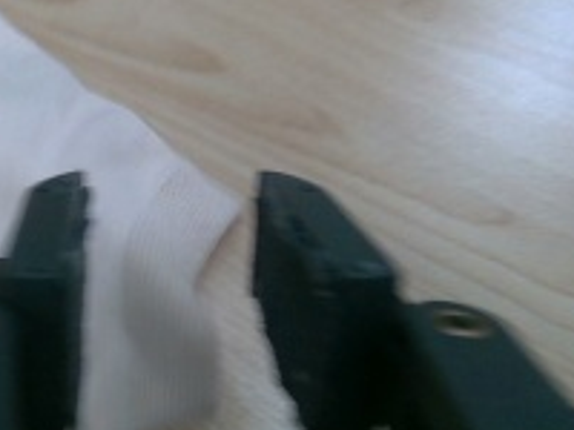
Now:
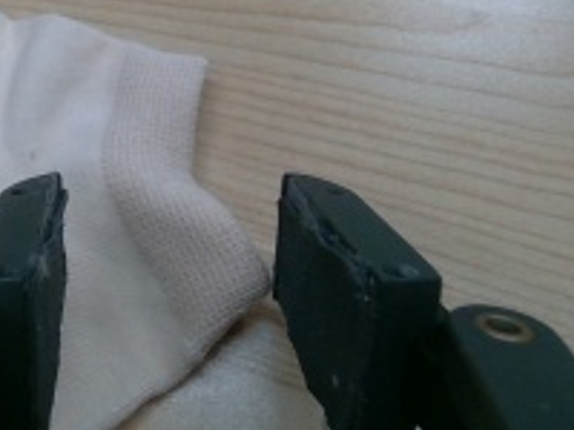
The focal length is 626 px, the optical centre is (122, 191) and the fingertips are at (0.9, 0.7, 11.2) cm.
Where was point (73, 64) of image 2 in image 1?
[130, 149]
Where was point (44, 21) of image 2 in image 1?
[116, 109]
